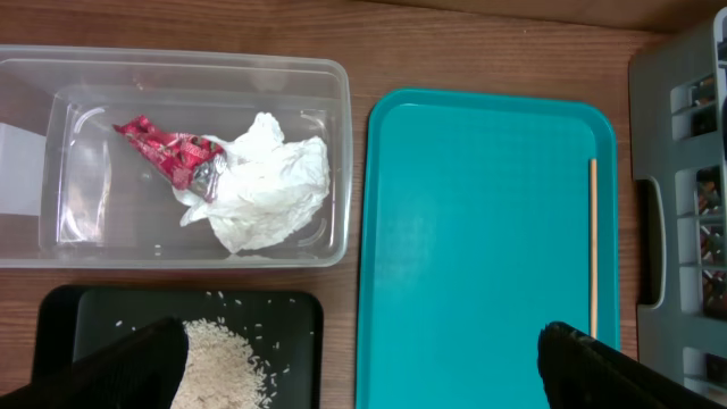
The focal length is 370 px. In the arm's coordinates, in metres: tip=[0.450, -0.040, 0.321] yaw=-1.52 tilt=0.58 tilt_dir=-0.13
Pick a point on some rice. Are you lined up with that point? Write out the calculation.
Rice: at (223, 381)
Spot straight below the gripper: (329, 267)
Gap right in the picture ≈ -0.109 m
Gap up in the picture ≈ -0.119 m
Picture right, in the arm's axes = (cos(yaw), sin(yaw)) = (cos(-1.52), sin(-1.52)) = (0.051, -0.999)
Picture up, in the arm's axes = (-sin(yaw), cos(yaw)) = (0.999, 0.051)
Move = gap right × picture right + gap up × picture up = -0.109 × (0.051, -0.999) + (-0.119) × (0.999, 0.051) = (-0.124, 0.103) m
New position = tip + move = (0.450, -0.040) + (-0.124, 0.103) = (0.326, 0.063) m
Length of the move = √((-0.124)² + 0.103²) = 0.161 m
Lined up (within 0.02 m)? 0.161 ≥ 0.02, so no
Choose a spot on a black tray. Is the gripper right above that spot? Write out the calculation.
Black tray: at (82, 312)
Spot straight below the gripper: (329, 267)
Gap right in the picture ≈ -0.259 m
Gap up in the picture ≈ -0.050 m
Picture right, in the arm's axes = (cos(yaw), sin(yaw)) = (cos(-1.52), sin(-1.52)) = (0.051, -0.999)
Picture up, in the arm's axes = (-sin(yaw), cos(yaw)) = (0.999, 0.051)
Move = gap right × picture right + gap up × picture up = -0.259 × (0.051, -0.999) + (-0.050) × (0.999, 0.051) = (-0.063, 0.256) m
New position = tip + move = (0.450, -0.040) + (-0.063, 0.256) = (0.387, 0.216) m
Length of the move = √((-0.063)² + 0.256²) = 0.264 m
Lined up (within 0.02 m)? 0.264 ≥ 0.02, so no
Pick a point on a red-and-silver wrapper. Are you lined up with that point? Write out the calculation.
Red-and-silver wrapper: at (185, 157)
Spot straight below the gripper: (329, 267)
Gap right in the picture ≈ -0.144 m
Gap up in the picture ≈ 0.108 m
Picture right, in the arm's axes = (cos(yaw), sin(yaw)) = (cos(-1.52), sin(-1.52)) = (0.051, -0.999)
Picture up, in the arm's axes = (-sin(yaw), cos(yaw)) = (0.999, 0.051)
Move = gap right × picture right + gap up × picture up = -0.144 × (0.051, -0.999) + 0.108 × (0.999, 0.051) = (0.101, 0.149) m
New position = tip + move = (0.450, -0.040) + (0.101, 0.149) = (0.551, 0.109) m
Length of the move = √(0.101² + 0.149²) = 0.180 m
Lined up (within 0.02 m)? 0.180 ≥ 0.02, so no
